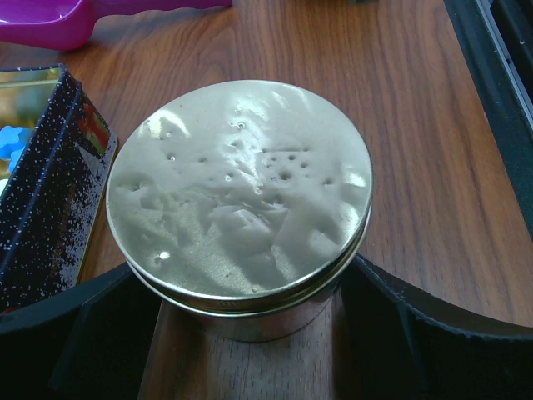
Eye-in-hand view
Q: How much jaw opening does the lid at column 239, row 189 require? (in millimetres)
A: 79 millimetres.
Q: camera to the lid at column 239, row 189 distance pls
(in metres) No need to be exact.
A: 0.10 metres.
